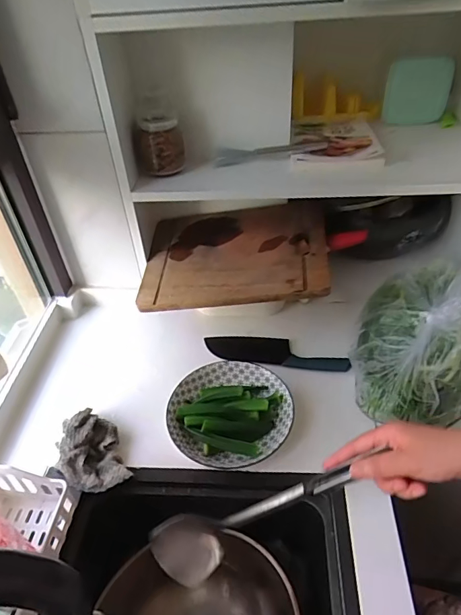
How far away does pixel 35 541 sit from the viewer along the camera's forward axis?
59.7cm

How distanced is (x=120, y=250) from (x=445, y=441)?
2.238 ft

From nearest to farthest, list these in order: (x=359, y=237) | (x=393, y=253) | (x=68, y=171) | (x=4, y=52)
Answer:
(x=4, y=52) < (x=68, y=171) < (x=359, y=237) < (x=393, y=253)

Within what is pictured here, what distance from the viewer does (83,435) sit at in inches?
26.05

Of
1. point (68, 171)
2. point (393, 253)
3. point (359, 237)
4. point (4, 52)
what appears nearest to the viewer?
point (4, 52)

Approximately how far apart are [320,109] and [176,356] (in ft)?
2.197

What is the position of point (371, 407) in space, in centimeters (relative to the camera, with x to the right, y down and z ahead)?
(22.0, 15.7, 67.5)

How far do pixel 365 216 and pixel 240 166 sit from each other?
320mm

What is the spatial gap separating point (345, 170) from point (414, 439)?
21.02 inches

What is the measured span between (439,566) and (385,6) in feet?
4.088

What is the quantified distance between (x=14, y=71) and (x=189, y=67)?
10.53 inches

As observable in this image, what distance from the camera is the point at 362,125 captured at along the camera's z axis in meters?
0.974

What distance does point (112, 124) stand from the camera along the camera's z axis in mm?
706

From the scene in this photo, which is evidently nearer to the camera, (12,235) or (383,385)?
(383,385)

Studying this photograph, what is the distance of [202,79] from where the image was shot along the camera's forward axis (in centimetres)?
72.2

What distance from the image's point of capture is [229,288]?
0.801 meters

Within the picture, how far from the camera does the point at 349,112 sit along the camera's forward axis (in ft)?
3.458

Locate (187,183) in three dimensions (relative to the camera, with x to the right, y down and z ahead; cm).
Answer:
(-8.0, -23.1, 81.2)

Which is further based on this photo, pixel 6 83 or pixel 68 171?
pixel 68 171

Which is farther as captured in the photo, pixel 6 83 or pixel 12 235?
pixel 12 235

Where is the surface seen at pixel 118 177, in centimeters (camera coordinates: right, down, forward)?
(-19.7, -23.0, 76.8)

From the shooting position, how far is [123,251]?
2.913ft

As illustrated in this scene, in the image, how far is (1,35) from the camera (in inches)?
25.10
